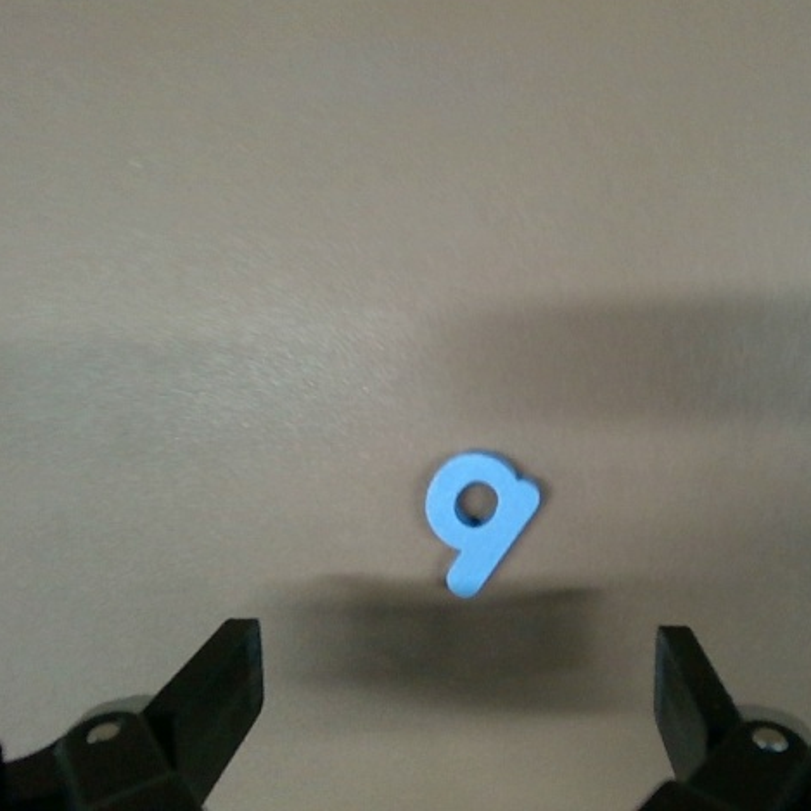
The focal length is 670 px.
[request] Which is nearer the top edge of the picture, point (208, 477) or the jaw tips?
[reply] point (208, 477)
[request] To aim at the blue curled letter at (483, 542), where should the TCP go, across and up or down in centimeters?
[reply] right by 0.6 centimeters, up by 2.8 centimeters
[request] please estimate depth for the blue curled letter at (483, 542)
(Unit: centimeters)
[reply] 16.6 centimeters
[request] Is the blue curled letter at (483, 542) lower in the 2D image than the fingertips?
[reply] no
